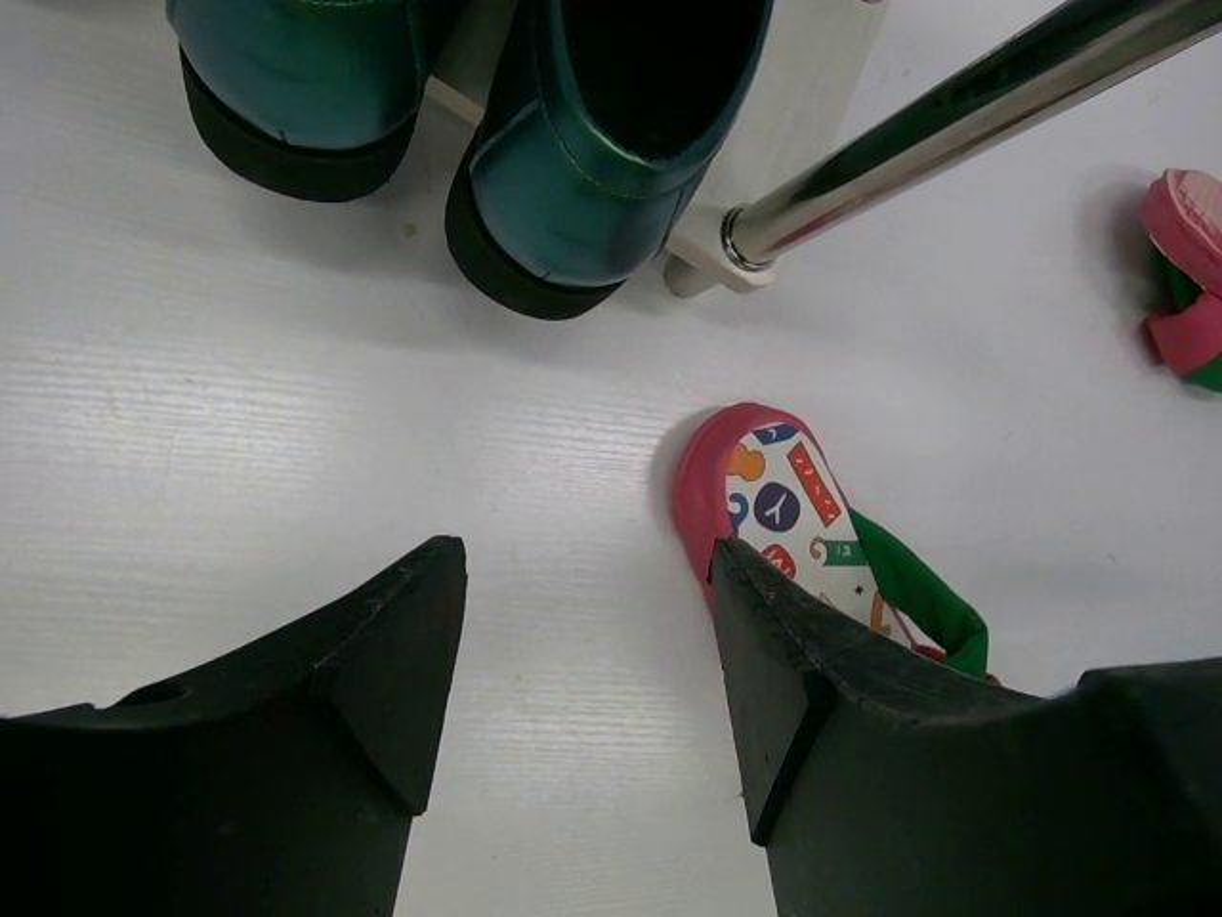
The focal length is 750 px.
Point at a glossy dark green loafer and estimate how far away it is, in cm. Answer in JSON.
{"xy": [617, 96], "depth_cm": 20.7}
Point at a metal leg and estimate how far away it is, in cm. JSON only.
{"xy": [1089, 46], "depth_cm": 17.9}
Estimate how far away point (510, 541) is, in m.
0.353
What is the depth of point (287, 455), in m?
0.318
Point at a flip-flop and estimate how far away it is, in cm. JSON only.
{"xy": [753, 478], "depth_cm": 36.0}
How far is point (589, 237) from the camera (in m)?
0.229
